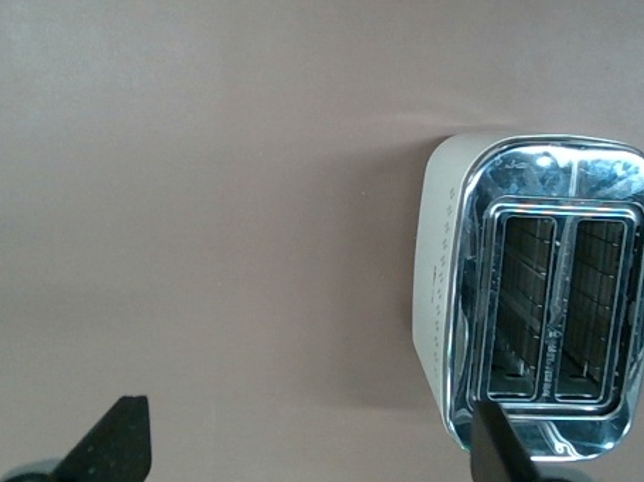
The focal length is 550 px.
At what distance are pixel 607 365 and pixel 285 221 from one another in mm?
319

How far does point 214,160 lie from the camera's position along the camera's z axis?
55.0 centimetres

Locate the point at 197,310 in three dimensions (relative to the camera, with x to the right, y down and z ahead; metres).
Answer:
(-0.129, 0.072, 0.583)

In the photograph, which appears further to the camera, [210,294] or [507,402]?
[210,294]

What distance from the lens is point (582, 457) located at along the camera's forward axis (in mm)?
419

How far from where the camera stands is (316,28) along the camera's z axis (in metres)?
0.52

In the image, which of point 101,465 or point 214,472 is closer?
point 101,465

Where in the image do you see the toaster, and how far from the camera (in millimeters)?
(548,296), 403 millimeters

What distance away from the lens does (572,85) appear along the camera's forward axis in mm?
531

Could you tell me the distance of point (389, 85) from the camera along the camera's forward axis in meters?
0.53

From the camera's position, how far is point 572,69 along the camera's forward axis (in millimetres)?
527

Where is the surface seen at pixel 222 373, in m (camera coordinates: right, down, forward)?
(-0.105, 0.141, 0.598)

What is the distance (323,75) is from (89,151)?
0.24m

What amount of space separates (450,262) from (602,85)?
0.955 ft

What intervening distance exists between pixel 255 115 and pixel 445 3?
0.21 metres

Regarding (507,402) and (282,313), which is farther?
(282,313)

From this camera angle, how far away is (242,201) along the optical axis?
0.56m

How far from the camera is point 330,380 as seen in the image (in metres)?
0.60
